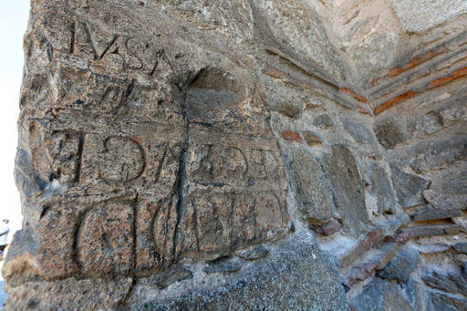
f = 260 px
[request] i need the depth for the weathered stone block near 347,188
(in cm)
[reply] In this image, the depth of the weathered stone block near 347,188 is roughly 110.3 centimeters.
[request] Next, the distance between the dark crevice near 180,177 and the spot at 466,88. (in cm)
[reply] The spot at 466,88 lies at a distance from the dark crevice near 180,177 of about 157.6 centimeters.
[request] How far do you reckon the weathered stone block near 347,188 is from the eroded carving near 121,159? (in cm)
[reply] Going straight from the weathered stone block near 347,188 to the eroded carving near 121,159 covers 91.3 centimeters.
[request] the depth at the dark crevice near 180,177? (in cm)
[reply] The image puts the dark crevice near 180,177 at a depth of 61.6 centimeters.
